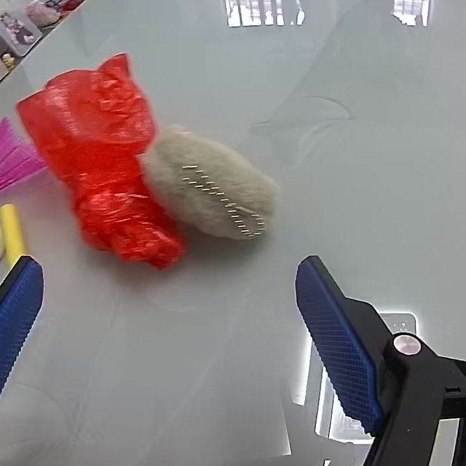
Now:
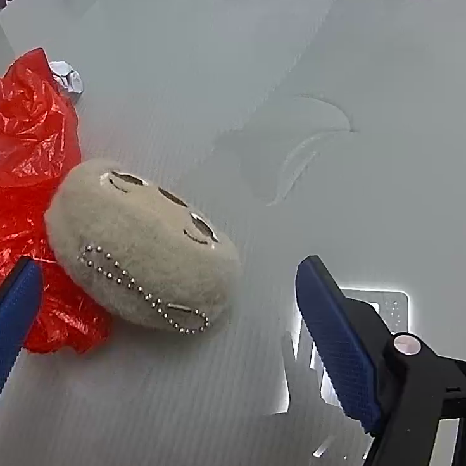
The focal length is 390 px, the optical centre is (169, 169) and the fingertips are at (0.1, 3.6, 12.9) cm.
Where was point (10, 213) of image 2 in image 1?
[108, 166]
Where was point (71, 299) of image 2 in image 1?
[159, 222]
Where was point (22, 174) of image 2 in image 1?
[119, 137]
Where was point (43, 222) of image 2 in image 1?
[138, 167]
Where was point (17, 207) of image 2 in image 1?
[114, 162]
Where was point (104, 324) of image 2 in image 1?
[183, 241]
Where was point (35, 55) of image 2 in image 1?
[120, 58]
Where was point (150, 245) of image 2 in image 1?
[226, 166]
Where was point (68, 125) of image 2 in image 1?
[148, 108]
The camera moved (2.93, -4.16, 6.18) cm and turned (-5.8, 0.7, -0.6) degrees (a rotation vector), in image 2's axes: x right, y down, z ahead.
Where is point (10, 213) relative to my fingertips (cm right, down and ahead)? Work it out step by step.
In image 1: (108, 166)
Lens distortion: too large to triangulate
Depth by eye ≈ 15.0 cm
Right of the camera ≈ -6.5 cm
Down from the camera ≈ 1.8 cm
From the fingertips = (right, down, depth) - fingertips = (-6.5, 1.8, 15.0) - (0.1, 3.6, 12.9) = (-6.6, -1.8, 2.1) cm
Is that point where the fingertips would close? no
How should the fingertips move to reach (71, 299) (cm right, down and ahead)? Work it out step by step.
In image 1: (159, 222)
Lens distortion: significant, but it mostly cancels in the depth
Without the rotation = (159, 222) rotated by (5.8, -0.7, 0.6) degrees = (154, 182)
Shift in y = 182 - 299 = -117 px
Pixels from centre = 182 - 169 = 13 px
Depth = (focal length · move down - pixels from centre · move ahead) / shift = (390 · (-4.16) - 13 · 6.18) / (-117) = (-1622.4 - 80.34) / (-117) = -1702.74 / (-117) = 14.6 cm
Right of the camera ≈ -3.9 cm
Down from the camera ≈ 5.2 cm
From the fingertips = (right, down, depth) - fingertips = (-3.9, 5.2, 14.6) - (0.1, 3.6, 12.9) = (-4.0, 1.6, 1.7) cm
Is that point where the fingertips would close? no
